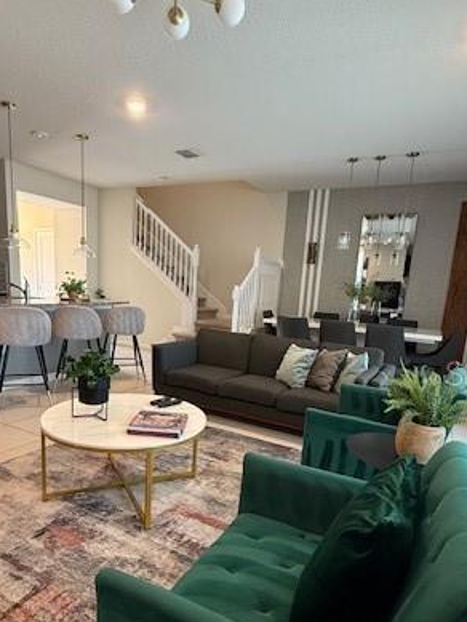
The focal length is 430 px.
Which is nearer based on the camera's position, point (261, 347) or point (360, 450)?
point (360, 450)

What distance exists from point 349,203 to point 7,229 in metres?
5.29

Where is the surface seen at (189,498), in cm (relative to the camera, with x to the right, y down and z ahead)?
(-27, 117, 252)

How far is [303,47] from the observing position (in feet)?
10.5

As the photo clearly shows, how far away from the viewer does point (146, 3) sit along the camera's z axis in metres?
2.77

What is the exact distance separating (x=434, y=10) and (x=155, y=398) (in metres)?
2.83

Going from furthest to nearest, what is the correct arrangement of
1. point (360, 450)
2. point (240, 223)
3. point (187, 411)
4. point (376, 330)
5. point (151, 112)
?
point (240, 223) → point (376, 330) → point (151, 112) → point (187, 411) → point (360, 450)

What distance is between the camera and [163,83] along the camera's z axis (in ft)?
12.5

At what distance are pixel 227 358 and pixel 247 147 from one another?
264 cm

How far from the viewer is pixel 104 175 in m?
7.09

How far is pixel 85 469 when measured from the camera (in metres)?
2.79

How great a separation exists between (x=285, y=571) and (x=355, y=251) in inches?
258

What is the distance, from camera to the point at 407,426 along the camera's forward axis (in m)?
1.89

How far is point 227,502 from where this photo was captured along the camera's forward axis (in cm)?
249

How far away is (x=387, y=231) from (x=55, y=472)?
6117mm

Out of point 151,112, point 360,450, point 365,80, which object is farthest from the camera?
point 151,112

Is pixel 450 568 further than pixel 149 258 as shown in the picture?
No

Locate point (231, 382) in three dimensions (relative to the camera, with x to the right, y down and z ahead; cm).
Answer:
(-3, 67, 385)

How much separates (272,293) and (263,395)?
4.25 metres

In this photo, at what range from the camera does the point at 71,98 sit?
4.17 metres

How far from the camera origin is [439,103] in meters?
4.03

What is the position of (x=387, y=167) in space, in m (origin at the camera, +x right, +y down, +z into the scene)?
(2.00, -1.81, 6.09)
